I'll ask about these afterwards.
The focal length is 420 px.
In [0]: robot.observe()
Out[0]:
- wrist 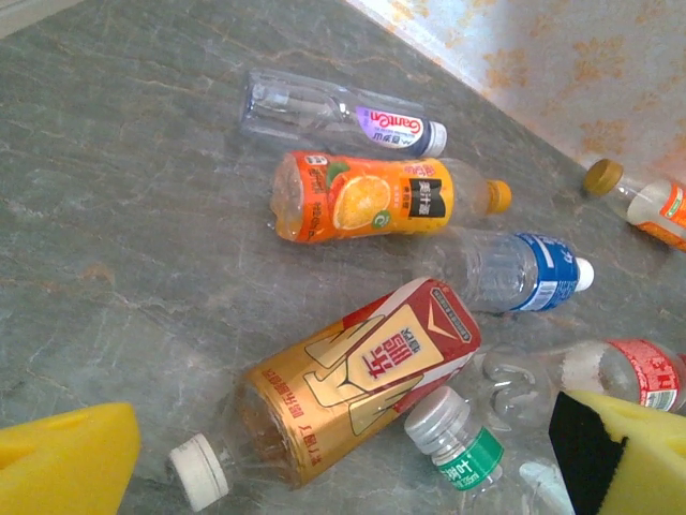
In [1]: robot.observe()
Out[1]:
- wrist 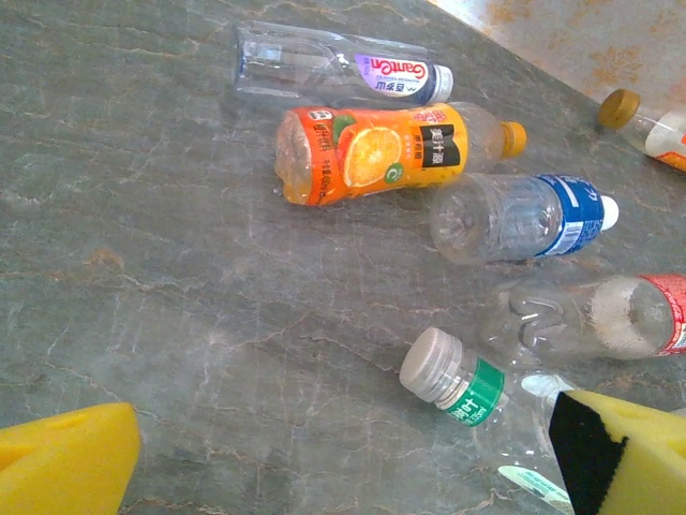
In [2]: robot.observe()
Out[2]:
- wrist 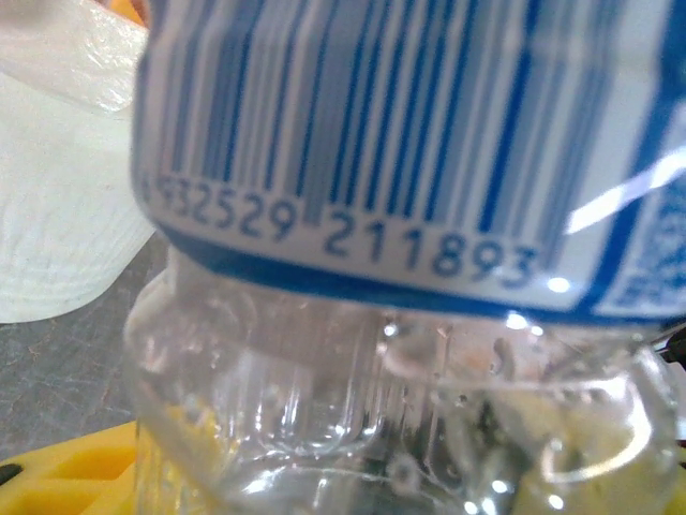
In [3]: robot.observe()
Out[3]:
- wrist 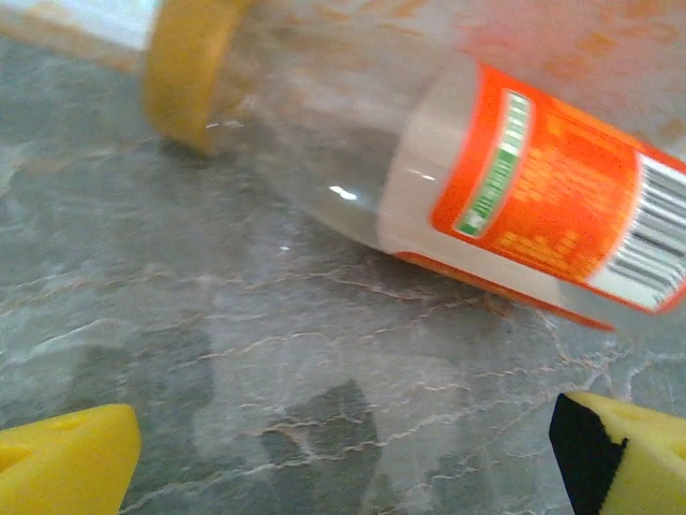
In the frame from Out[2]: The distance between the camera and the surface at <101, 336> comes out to 39.6 centimetres.
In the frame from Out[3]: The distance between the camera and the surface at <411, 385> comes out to 13.7 centimetres.
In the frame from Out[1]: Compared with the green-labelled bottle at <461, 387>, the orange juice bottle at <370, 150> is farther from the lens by 3.6 centimetres.
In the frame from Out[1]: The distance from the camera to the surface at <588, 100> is 49.5 centimetres.
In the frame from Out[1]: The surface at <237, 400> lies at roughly 23.2 centimetres from the camera.
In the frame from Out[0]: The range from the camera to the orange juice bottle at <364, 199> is 28.7 centimetres.
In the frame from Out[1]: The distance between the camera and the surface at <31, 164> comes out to 25.3 centimetres.
